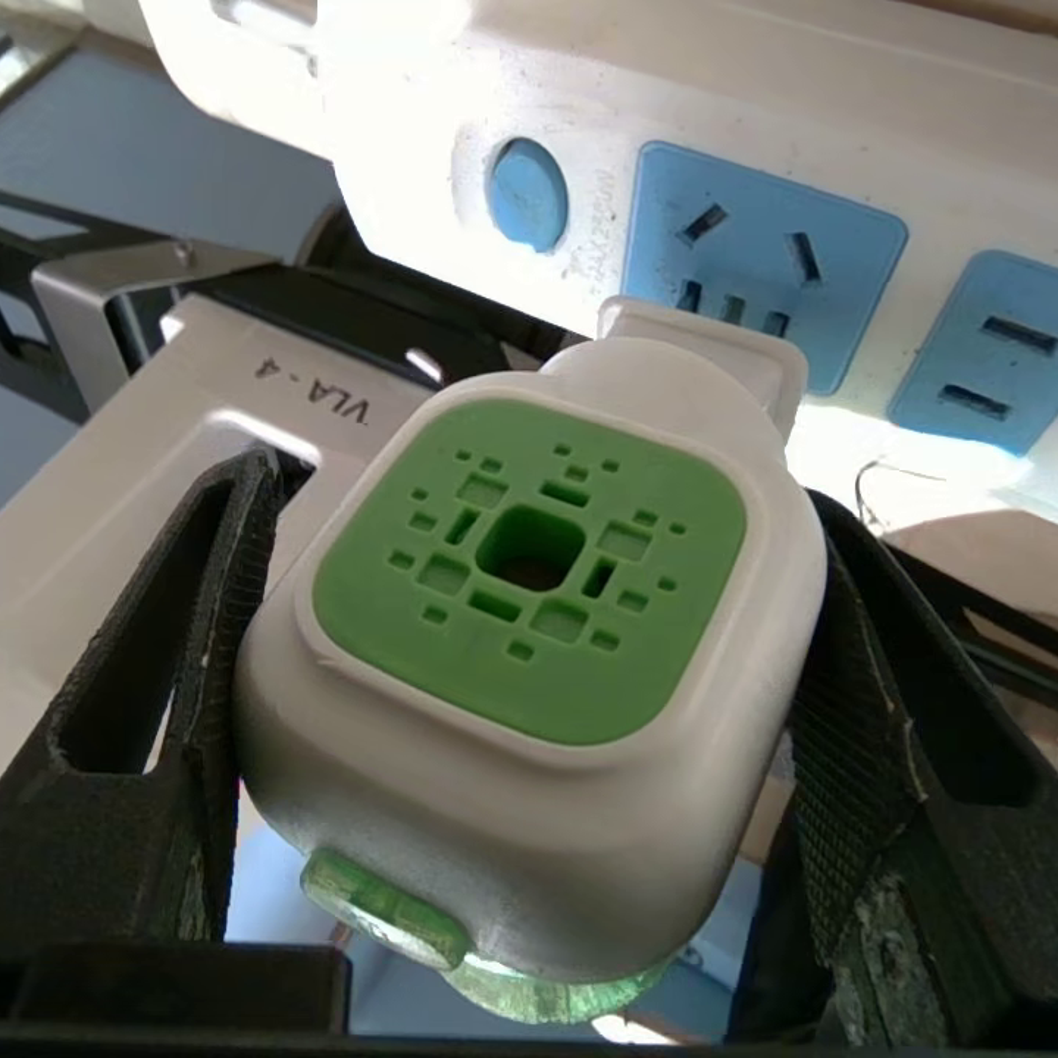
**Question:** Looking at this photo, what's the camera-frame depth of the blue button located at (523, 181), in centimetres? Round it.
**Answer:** Depth: 15cm.

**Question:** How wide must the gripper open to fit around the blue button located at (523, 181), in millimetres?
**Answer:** I'd put it at 14mm.

